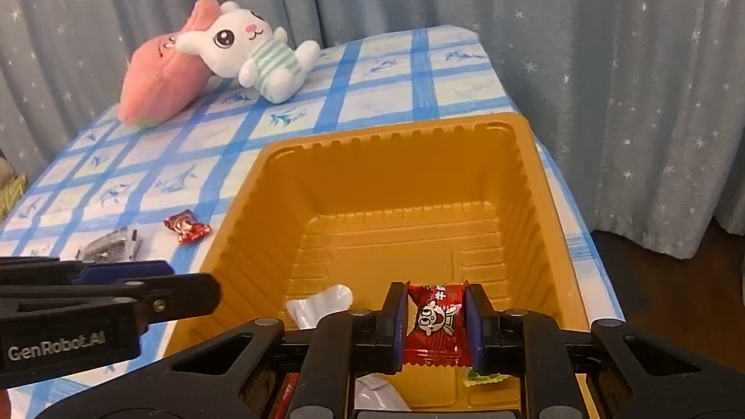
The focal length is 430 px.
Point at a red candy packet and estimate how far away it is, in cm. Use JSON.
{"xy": [438, 341], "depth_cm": 12.6}
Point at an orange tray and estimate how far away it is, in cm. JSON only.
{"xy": [438, 200], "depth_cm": 33.9}
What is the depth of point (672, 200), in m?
1.030
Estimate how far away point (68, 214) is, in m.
0.410
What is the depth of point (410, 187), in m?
0.335
